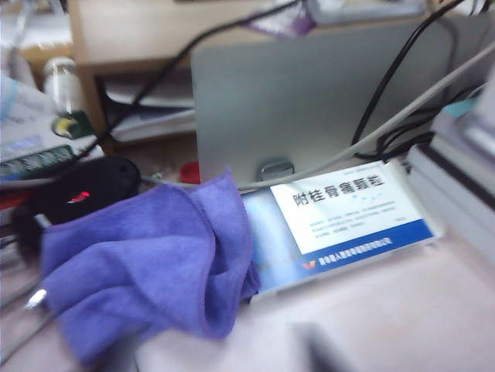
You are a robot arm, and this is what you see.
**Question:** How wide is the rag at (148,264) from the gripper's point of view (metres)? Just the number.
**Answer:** 0.153

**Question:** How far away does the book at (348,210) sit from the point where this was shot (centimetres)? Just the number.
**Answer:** 33.8

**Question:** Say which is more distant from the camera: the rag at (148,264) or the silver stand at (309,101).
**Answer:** silver stand

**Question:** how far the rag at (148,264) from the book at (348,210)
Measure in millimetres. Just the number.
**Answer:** 189

